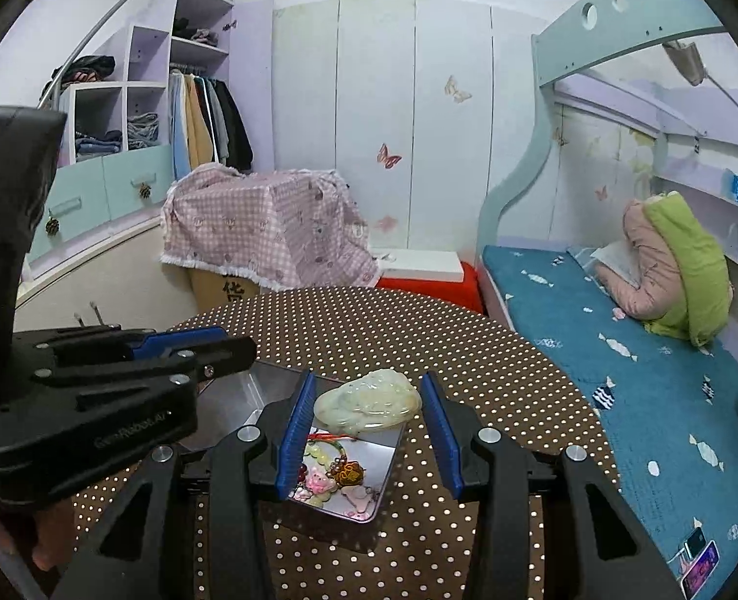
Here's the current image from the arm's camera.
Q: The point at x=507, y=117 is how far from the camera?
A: 118.6 cm.
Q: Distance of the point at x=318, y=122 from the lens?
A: 134.5 cm.
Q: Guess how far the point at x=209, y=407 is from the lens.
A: 19.4 cm.
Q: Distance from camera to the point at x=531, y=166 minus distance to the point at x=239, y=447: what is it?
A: 119.2 cm.
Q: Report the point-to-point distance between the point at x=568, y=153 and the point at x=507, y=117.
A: 38.1 cm.
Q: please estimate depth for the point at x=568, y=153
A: 118.5 cm.
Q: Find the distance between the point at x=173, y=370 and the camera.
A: 9.0 cm.
